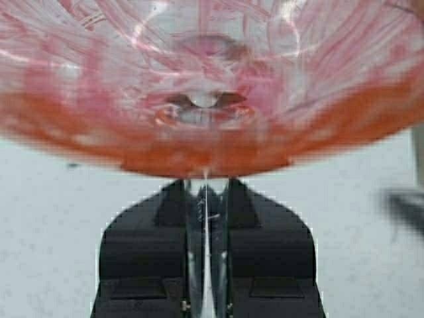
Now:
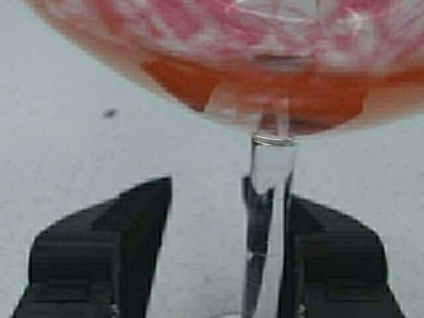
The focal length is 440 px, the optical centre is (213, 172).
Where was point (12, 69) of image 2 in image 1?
out of view
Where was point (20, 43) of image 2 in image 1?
out of view
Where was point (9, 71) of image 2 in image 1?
out of view
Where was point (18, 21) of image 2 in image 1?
out of view
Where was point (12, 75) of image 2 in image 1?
out of view
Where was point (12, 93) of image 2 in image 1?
out of view
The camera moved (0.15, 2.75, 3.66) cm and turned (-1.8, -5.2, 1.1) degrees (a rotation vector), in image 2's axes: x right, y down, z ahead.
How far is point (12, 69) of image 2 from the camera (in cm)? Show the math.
In image 1: out of view, so can't triangulate
Depth by eye ≈ 35.2 cm
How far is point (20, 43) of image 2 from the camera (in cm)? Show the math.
In image 1: out of view, so can't triangulate
Depth by eye ≈ 40.2 cm
